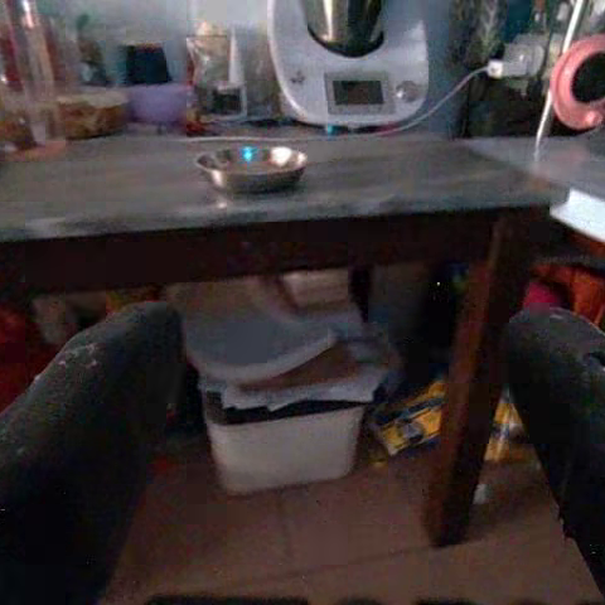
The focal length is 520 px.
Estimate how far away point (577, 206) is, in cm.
61.1
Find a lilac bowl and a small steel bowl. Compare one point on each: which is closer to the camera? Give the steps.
Lilac bowl: pixel (158, 103), depth: about 89.5 cm
Small steel bowl: pixel (238, 173), depth: about 56.4 cm
Compare the depths: 56.4 < 89.5
Answer: small steel bowl
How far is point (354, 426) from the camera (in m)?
0.99
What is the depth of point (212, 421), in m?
0.94
